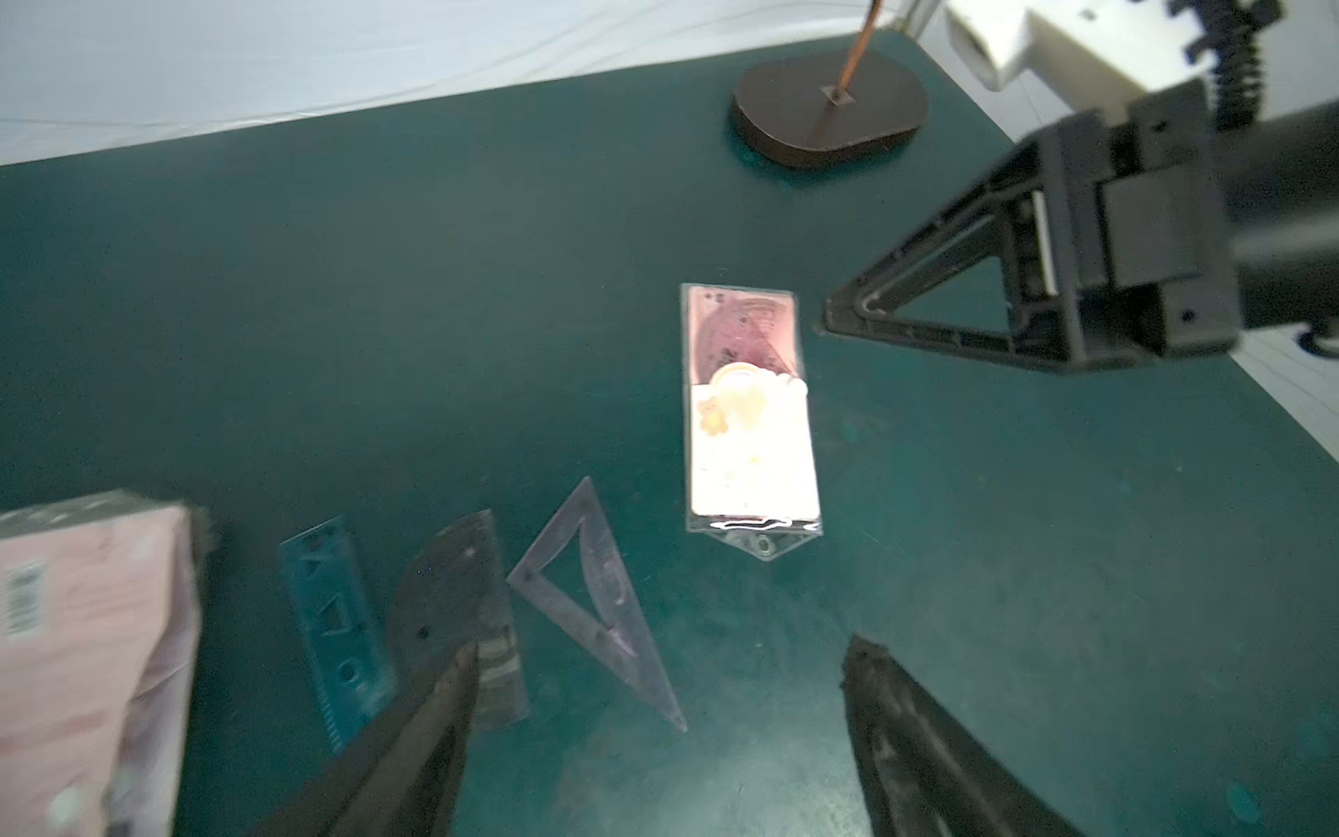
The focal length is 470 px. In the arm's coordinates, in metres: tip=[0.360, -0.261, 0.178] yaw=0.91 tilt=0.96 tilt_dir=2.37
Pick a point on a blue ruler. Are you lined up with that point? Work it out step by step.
Blue ruler: pixel (335, 624)
Where the gripper would land if lowered vertically: (615, 673)
Gap right in the image ≈ -0.136 m
Gap up in the image ≈ 0.020 m
Image right, in the arm's axes = (cos(yaw), sin(yaw)) = (cos(0.91), sin(0.91)) = (0.614, 0.790)
Image up, in the arm's axes = (-sin(yaw), cos(yaw)) = (-0.790, 0.614)
Move = gap right * image right + gap up * image up = -0.136 * (0.614, 0.790) + 0.020 * (-0.790, 0.614) = (-0.099, -0.095) m
Goal = tip + move = (0.360, -0.261) + (-0.099, -0.095) = (0.261, -0.356) m
Length of the move = sqrt((-0.099)^2 + (-0.095)^2) = 0.137 m
Lined up (within 0.02 m)? 0.137 >= 0.02, so no
